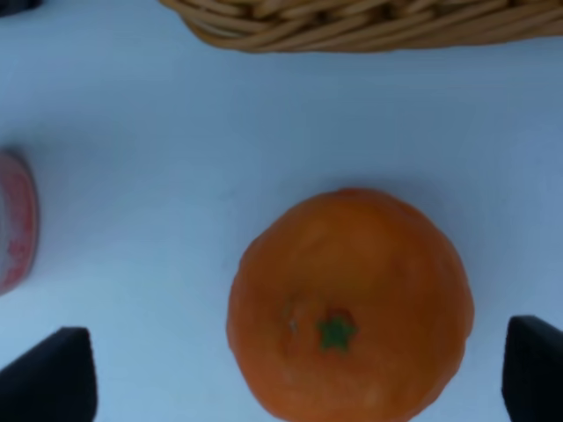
1. how far ahead of the gripper tips is the tan basket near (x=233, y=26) along its axis
(Unit: meters) Reply in plain English.
Approximately 0.099m.
2. In the gripper's frame of reference, is the tan basket up or down from the jaws' axis, and how much (meters)? Reply in plain English.
Nudge it 0.064m up.
3. Is the tan basket sitting left or right of the fingertips? Reply in plain English.
Going by the photo, left.
